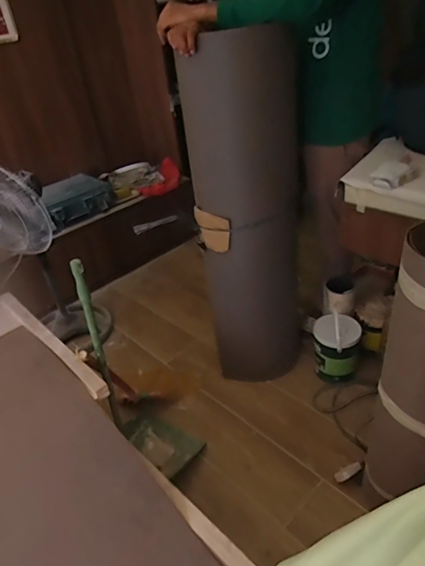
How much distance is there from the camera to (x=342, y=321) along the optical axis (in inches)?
60.88

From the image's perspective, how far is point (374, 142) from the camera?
1369 millimetres

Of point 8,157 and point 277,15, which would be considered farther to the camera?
point 8,157

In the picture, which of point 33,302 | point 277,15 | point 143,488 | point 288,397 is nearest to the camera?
point 143,488

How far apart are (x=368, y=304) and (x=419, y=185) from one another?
23.90 inches

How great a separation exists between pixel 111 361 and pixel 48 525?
3.384 ft

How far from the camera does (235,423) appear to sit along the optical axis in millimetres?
1520

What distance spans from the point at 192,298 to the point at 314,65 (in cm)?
115.4

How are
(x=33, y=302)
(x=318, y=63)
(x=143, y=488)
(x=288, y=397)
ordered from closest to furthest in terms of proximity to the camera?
(x=143, y=488) → (x=318, y=63) → (x=288, y=397) → (x=33, y=302)

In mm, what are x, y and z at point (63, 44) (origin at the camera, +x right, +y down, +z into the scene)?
(-791, -1267, 2250)

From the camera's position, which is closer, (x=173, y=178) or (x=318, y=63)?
(x=318, y=63)

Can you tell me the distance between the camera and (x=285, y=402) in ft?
5.199

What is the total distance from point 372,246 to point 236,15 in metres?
0.749

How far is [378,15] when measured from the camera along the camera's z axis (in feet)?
4.011

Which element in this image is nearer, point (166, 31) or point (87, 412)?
point (87, 412)

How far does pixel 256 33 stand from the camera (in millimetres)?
1088

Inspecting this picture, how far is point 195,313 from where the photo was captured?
1.988m

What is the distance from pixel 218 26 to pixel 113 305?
4.664 feet

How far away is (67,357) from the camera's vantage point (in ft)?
3.455

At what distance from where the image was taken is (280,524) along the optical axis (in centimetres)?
130.0

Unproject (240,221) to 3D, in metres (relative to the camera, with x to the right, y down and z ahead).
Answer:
(0.090, -0.201, 1.385)

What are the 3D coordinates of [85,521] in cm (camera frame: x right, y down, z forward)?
(-25.7, 48.2, 85.7)

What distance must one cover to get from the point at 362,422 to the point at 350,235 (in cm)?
63.8
